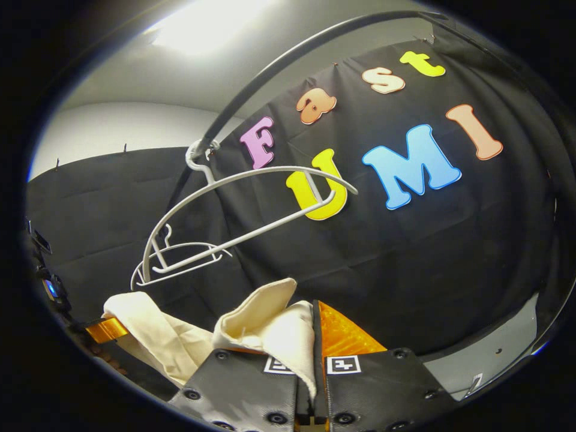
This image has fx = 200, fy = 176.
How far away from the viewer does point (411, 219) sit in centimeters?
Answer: ~62.2 cm
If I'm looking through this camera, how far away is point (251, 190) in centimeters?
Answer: ~109.4 cm
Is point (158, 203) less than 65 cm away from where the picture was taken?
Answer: Nope
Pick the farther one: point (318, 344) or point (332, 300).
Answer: Point (332, 300)
